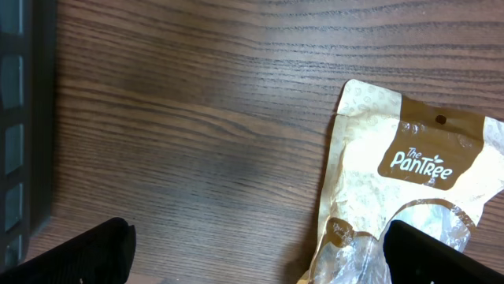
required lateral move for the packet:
right
